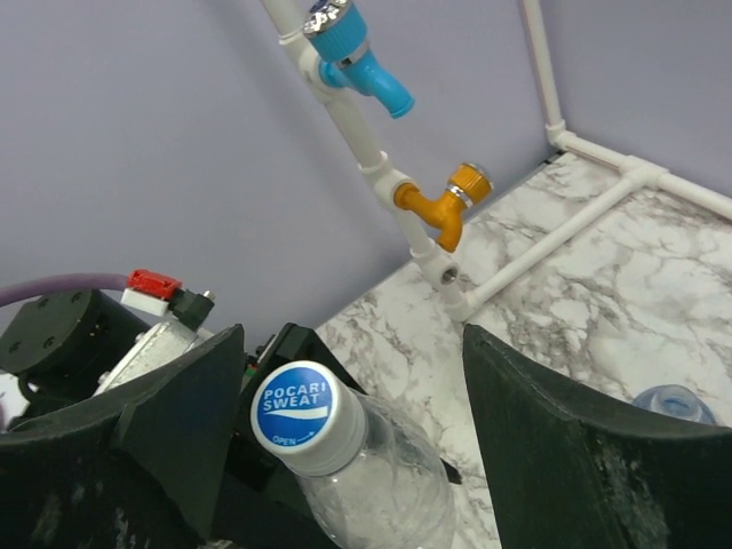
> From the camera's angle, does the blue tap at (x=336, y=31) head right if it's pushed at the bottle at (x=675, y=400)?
Yes.
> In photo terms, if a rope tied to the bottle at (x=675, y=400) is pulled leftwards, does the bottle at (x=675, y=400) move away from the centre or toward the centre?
Toward the centre.
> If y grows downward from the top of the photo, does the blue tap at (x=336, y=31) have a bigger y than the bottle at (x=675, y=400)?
No.
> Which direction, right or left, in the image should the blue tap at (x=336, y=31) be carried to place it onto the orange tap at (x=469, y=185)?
Right.
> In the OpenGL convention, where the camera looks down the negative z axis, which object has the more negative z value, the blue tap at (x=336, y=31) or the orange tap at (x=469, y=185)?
The orange tap.
